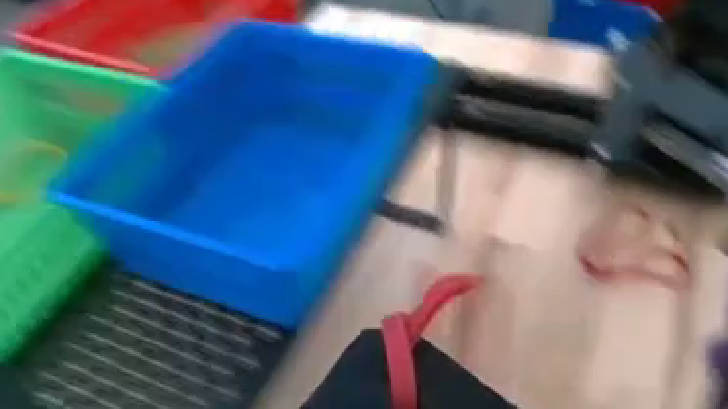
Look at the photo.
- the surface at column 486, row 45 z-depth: 67.3 centimetres
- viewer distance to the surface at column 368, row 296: 45.0 centimetres
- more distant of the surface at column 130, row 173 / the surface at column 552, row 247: the surface at column 552, row 247
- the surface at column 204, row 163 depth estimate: 33.2 centimetres
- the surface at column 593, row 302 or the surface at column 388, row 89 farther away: the surface at column 593, row 302
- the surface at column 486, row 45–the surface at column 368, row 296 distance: 34.2 centimetres
